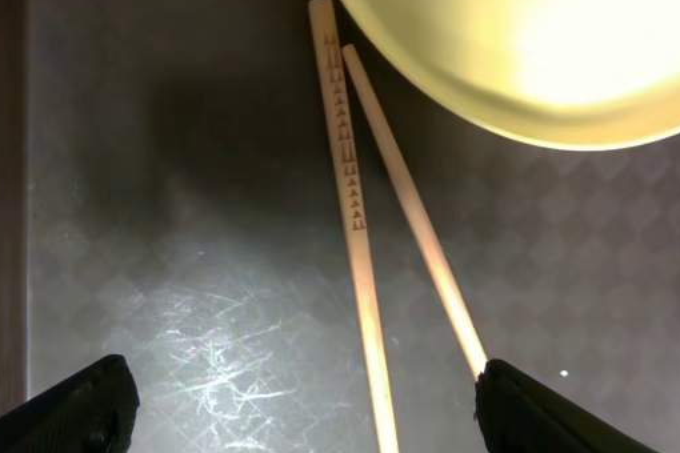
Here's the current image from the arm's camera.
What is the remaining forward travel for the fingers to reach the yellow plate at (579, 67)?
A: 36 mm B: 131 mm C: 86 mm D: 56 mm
C
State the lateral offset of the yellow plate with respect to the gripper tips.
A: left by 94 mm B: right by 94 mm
B
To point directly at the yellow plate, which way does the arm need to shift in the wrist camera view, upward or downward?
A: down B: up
B
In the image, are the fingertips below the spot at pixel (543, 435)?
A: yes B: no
B
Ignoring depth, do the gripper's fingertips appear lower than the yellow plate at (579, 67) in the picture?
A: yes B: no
A
